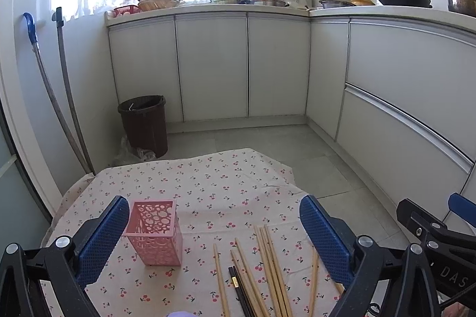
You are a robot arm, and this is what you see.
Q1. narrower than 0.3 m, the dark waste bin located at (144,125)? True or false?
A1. True.

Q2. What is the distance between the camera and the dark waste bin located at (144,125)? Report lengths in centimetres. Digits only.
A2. 99.8

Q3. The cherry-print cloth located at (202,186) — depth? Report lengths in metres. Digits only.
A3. 0.498

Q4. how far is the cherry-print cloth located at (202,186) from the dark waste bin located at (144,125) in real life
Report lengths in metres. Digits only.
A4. 0.620

